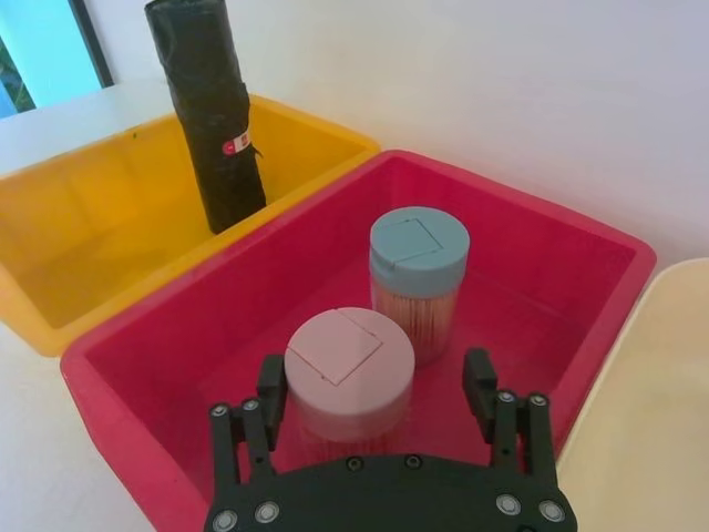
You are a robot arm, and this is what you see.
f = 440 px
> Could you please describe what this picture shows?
A black gripper reaches over a pinkish-red bin holding two containers of thin sticks, one with a pink lid and one with a blue-grey lid, with a yellow bin holding a black wrapped roll on the left and a cream-coloured bin on the right.
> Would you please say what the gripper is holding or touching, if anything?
The gripper's fingers are open on either side of a pink-lidded container, but it doesn't appear to be gripping it yet.
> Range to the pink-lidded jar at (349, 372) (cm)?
16.3 centimeters.
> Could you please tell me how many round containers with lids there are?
There are two round containers with lids.
